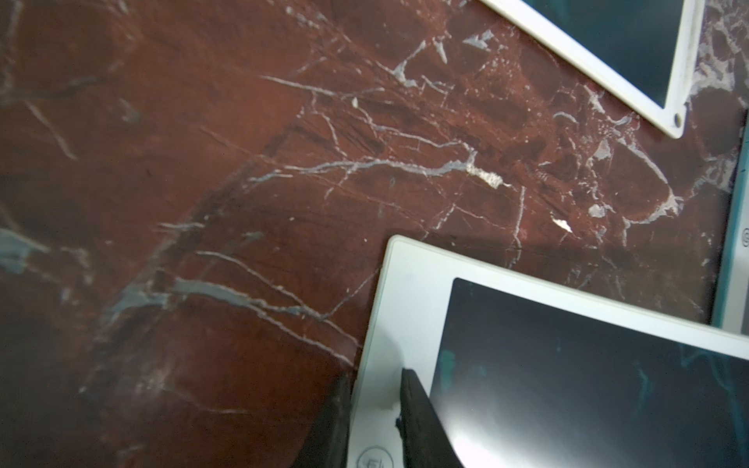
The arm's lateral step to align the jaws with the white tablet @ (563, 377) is 8.3 centimetres to the right.
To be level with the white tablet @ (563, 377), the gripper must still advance 1.3 centimetres.
